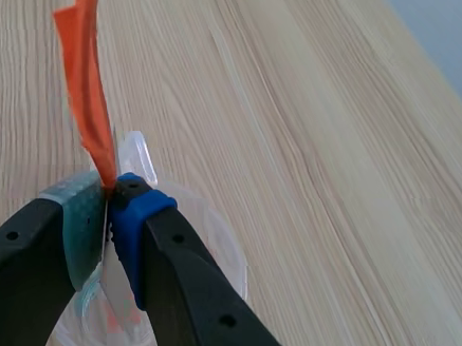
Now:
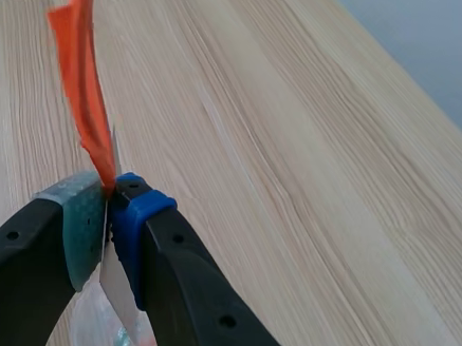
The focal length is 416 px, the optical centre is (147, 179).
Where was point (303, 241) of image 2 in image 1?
[314, 204]
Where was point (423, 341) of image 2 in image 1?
[436, 334]
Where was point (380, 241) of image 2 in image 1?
[395, 218]
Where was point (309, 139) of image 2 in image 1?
[325, 97]
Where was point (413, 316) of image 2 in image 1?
[427, 306]
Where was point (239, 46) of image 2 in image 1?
out of view
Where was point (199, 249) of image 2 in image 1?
on the gripper
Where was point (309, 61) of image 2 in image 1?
[329, 18]
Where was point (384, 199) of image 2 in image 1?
[400, 175]
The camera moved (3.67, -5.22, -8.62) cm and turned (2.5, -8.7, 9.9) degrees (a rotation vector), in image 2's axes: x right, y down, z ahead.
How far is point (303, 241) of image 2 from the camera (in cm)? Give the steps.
Match in image 1: (314, 204)
Lens distortion: small
Without the rotation = (314, 204) rotated by (-2.5, 8.7, -9.9) degrees = (397, 188)
Parallax in x = 397 − 303 = 94 px
Pixels from centre = 397 − 147 = 250 px
Depth = (focal length × move right − pixels from centre × move ahead) ÷ parallax = (416 × 3.67 − 250 × (-8.62)) ÷ 94 = (1526.72 − (-2155)) ÷ 94 = 3681.72 ÷ 94 = 39.2 cm
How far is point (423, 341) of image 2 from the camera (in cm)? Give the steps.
Match in image 1: (436, 334)
Lens distortion: too large to triangulate
Estimated depth ≈ 33.7 cm
